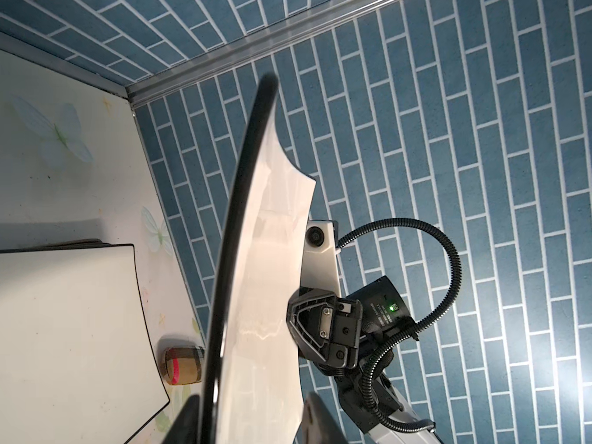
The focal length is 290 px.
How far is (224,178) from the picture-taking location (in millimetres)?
642

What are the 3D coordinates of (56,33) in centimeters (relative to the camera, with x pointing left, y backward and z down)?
(33.2, -37.1, -24.5)

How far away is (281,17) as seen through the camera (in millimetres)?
560

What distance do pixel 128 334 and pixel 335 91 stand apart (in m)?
0.544

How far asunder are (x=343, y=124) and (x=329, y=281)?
0.395 meters

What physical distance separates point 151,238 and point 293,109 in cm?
37.2

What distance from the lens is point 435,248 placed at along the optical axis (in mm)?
652

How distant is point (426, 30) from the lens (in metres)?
0.591

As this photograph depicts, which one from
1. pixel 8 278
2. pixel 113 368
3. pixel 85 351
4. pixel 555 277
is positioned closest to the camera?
pixel 8 278

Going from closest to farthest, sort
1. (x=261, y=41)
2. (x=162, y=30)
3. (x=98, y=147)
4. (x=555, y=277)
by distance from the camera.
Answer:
(x=98, y=147) → (x=162, y=30) → (x=261, y=41) → (x=555, y=277)

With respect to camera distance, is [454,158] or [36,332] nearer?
[36,332]

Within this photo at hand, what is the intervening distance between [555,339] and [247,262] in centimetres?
82.5

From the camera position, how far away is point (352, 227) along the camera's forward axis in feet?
2.138

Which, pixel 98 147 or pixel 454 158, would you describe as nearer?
pixel 98 147

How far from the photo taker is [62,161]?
350 millimetres

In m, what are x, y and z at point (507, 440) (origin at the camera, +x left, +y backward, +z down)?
(-0.464, -0.715, 0.455)

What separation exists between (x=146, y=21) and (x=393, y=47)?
0.441m

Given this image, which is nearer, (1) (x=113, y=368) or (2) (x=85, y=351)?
(2) (x=85, y=351)

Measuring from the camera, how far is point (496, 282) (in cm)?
65.9

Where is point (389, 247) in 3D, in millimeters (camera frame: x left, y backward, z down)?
(-191, -656, 53)

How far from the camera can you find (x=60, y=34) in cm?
37.7

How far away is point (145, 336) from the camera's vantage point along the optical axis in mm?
386

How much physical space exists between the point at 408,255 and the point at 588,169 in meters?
0.333
